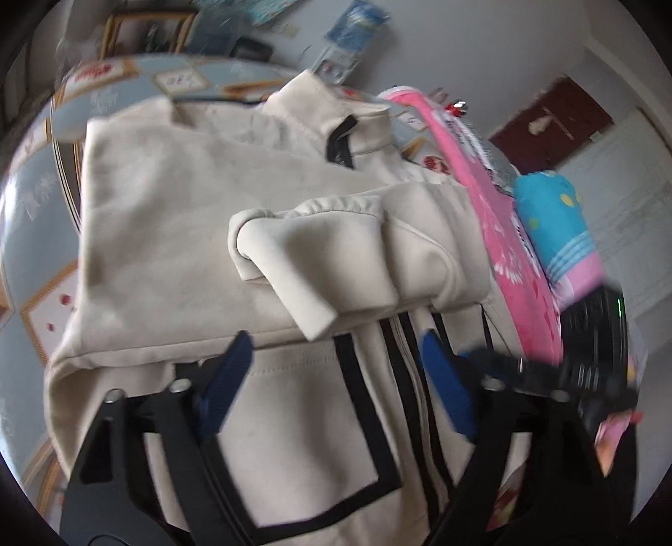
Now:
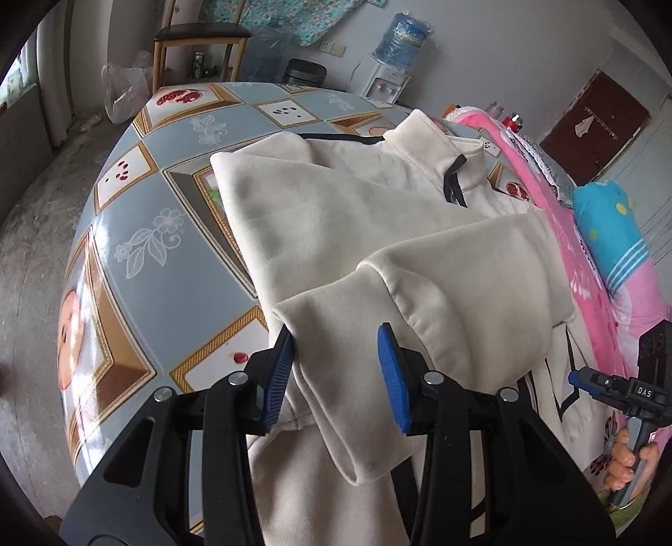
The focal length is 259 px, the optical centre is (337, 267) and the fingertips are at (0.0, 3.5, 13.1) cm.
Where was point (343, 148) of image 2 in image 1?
[215, 110]
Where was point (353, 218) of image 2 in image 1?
[193, 173]
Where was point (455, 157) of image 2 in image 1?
[343, 118]
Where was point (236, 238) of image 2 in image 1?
[81, 194]
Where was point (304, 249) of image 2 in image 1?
[129, 201]
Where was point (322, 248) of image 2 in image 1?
[146, 201]
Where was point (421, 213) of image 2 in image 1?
[281, 170]
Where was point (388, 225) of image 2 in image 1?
[232, 181]
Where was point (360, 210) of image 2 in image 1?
[204, 166]
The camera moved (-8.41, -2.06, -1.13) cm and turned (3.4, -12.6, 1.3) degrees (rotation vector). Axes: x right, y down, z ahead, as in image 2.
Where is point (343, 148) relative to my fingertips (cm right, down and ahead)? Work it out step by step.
Match in image 1: (215, 110)
Lens distortion: too large to triangulate
Estimated depth: about 24.4 cm
Right of the camera: about 0.6 cm
Down from the camera: about -12.2 cm
Offset = (right, down, depth) - fingertips = (0.6, -12.2, 24.4) - (0.0, 3.5, 13.1) = (0.6, -15.7, 11.3) cm
Between the fingers? no
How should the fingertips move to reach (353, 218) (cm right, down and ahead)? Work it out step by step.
Match in image 1: (193, 173)
Lens distortion: too large to triangulate
Estimated depth: about 19.2 cm
Right of the camera = (x - centre x) * depth / focal length = (353 - 337) * 19.2 / 259 = 1.2 cm
Down from the camera = (y - centre y) * depth / focal length = (218 - 267) * 19.2 / 259 = -3.6 cm
Offset = (right, down, depth) - fingertips = (1.2, -3.6, 19.2) - (0.0, 3.5, 13.1) = (1.2, -7.1, 6.1) cm
Between the fingers? no
